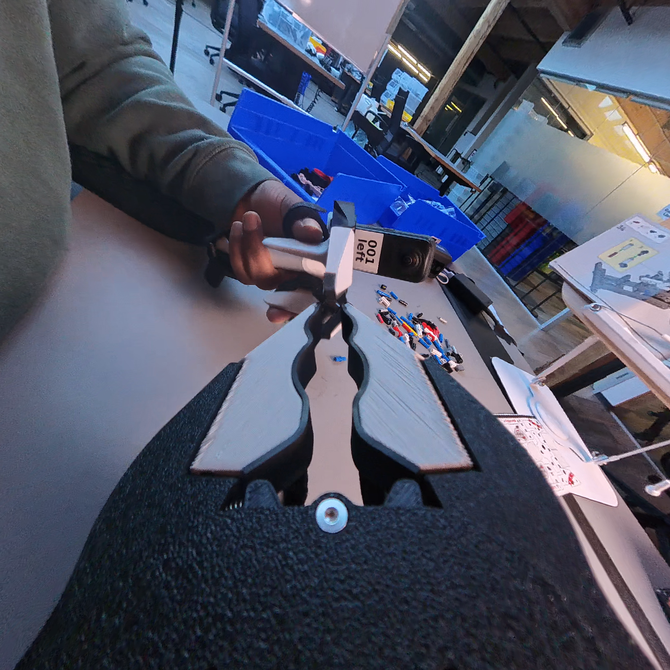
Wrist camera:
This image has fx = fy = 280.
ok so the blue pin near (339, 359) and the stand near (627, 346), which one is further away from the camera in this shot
The stand
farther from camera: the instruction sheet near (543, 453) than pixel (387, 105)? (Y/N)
N
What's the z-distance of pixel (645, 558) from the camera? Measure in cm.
36.1 centimetres
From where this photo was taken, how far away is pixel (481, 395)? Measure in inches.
16.2 inches
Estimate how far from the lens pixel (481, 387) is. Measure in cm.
42.8 centimetres
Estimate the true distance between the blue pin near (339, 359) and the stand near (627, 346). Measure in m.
0.366 metres
